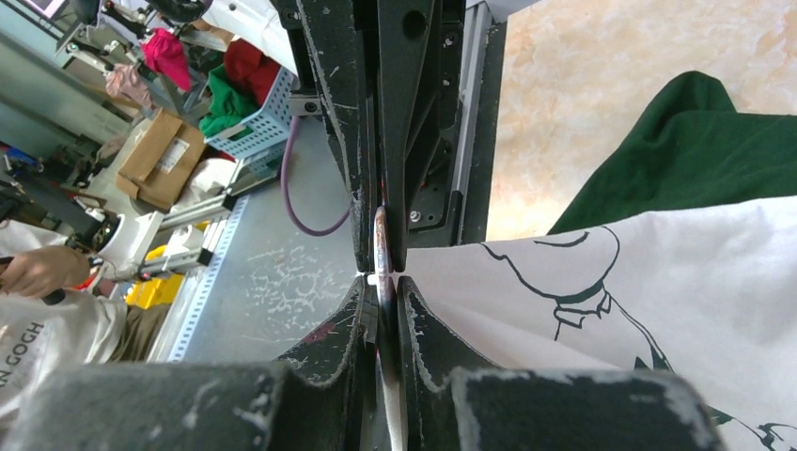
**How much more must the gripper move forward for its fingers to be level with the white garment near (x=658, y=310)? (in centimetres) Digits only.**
5.6

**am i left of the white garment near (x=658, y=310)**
Yes

